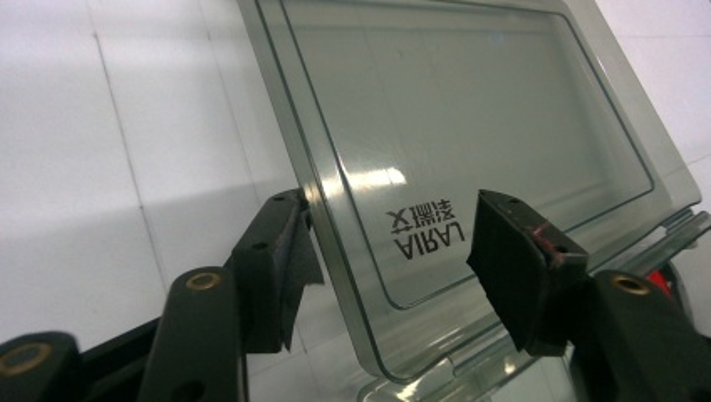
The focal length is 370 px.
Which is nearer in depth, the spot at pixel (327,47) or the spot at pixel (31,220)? The spot at pixel (31,220)
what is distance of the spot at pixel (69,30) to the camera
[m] ~0.098 meters
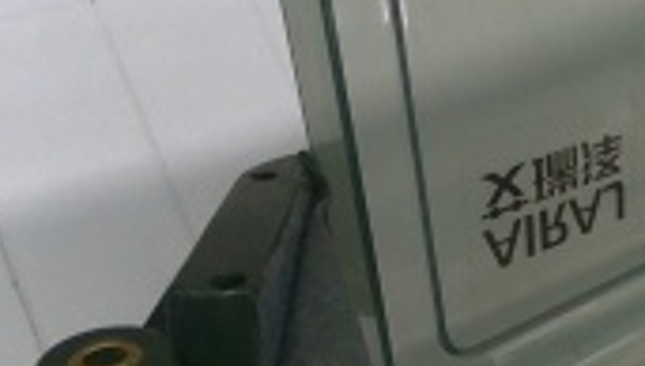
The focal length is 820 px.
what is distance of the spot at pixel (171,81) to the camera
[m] ~0.166 meters
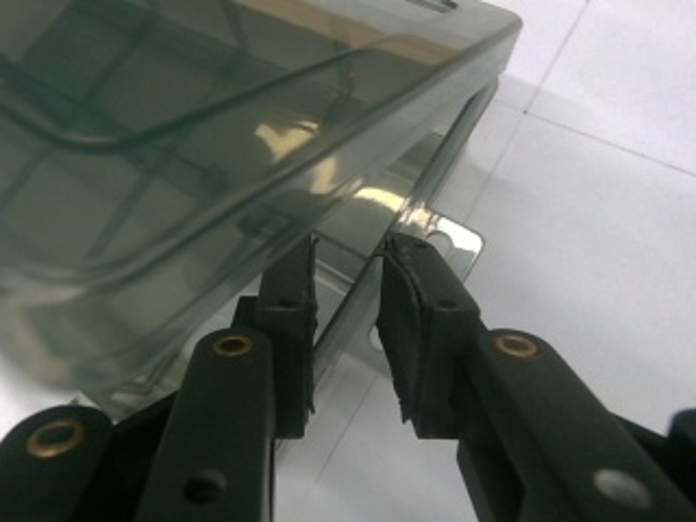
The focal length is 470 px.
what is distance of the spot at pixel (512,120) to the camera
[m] ~0.165 meters
